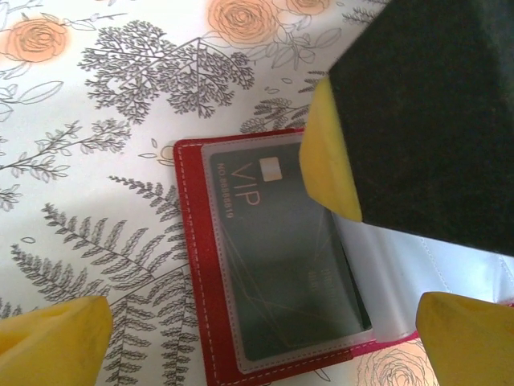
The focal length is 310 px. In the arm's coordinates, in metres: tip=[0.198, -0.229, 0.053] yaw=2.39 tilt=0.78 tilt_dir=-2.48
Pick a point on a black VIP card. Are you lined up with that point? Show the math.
Black VIP card: pixel (281, 265)
Spot straight below the gripper: (252, 305)
Error right in the image ≈ 0.013 m
Error up in the image ≈ 0.016 m
Image right, in the arm's axes = (cos(yaw), sin(yaw)) = (cos(2.39), sin(2.39)) = (-0.731, 0.683)
Image up, in the arm's axes = (-sin(yaw), cos(yaw)) = (-0.683, -0.731)
Move = error right · image right + error up · image up = 0.013 · (-0.731, 0.683) + 0.016 · (-0.683, -0.731) = (-0.020, -0.003) m
New position = tip + move = (0.198, -0.229) + (-0.020, -0.003) = (0.178, -0.232) m
Length of the move = √((-0.020)² + (-0.003)²) = 0.02022 m
Lined up (within 0.02 m)? 0.02022 ≥ 0.02, so no
